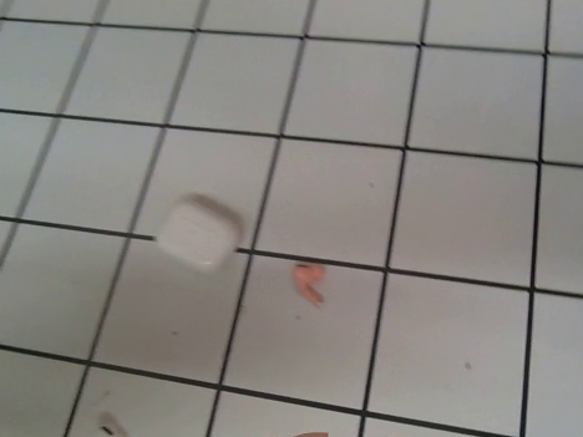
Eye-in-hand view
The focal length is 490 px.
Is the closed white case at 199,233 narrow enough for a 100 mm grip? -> yes
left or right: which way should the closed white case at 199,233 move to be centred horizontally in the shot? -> right
